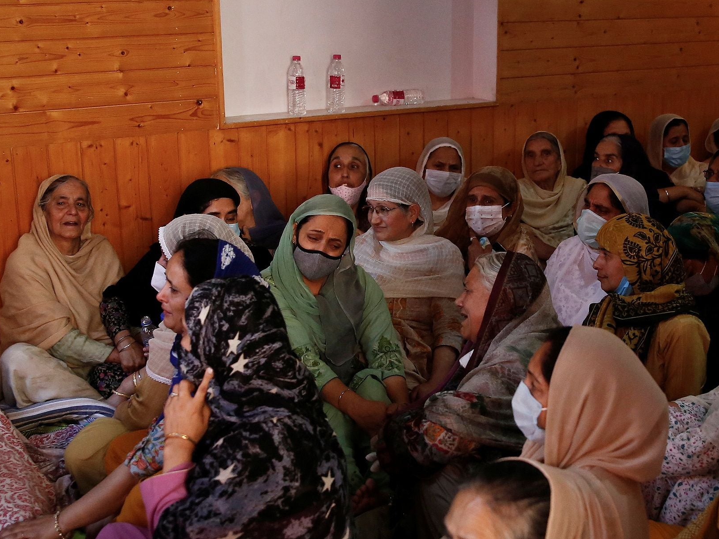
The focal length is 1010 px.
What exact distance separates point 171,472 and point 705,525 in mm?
1227

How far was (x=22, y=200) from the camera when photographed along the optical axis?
174 inches

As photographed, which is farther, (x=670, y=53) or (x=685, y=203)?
(x=670, y=53)

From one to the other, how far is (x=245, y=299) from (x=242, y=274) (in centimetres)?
59

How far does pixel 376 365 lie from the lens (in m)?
3.55

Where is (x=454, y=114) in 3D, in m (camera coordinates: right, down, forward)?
(0.54, -0.88, 5.66)

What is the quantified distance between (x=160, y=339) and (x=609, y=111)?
3973mm

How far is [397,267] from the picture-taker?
406 cm

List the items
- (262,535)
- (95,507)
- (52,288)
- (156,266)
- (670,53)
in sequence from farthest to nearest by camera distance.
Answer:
1. (670,53)
2. (52,288)
3. (156,266)
4. (95,507)
5. (262,535)

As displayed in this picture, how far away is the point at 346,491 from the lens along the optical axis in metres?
2.37

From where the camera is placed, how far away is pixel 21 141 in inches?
173

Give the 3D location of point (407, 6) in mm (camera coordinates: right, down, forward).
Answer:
(274, -1475, 5634)

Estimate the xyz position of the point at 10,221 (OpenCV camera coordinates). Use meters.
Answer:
(-1.49, -0.21, 4.41)

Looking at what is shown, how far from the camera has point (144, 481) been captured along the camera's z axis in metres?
2.31

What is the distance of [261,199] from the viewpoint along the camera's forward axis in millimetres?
4834

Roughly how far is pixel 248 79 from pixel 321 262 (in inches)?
80.6

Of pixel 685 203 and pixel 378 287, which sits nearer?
pixel 378 287

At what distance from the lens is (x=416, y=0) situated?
223 inches

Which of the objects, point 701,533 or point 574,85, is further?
point 574,85

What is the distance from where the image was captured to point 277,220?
15.9 ft

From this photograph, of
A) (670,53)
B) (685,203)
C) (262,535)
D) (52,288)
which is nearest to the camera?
(262,535)

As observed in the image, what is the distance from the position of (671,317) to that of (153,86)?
2683mm

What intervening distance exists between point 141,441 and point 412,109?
3201 mm
